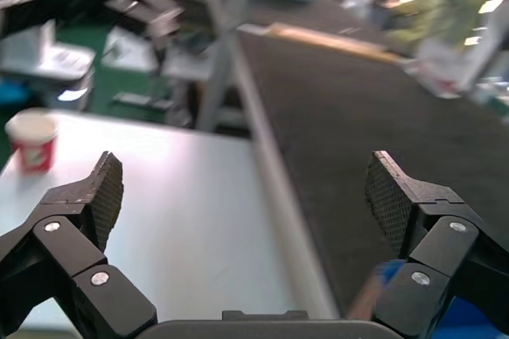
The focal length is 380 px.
The red cup: how long? Measure in centimetres.
Answer: 14.0
the red cup how wide
Measure in centimetres.
Answer: 9.4
Depth estimate for the red cup, please. Measure in centimetres.
Answer: 75.2
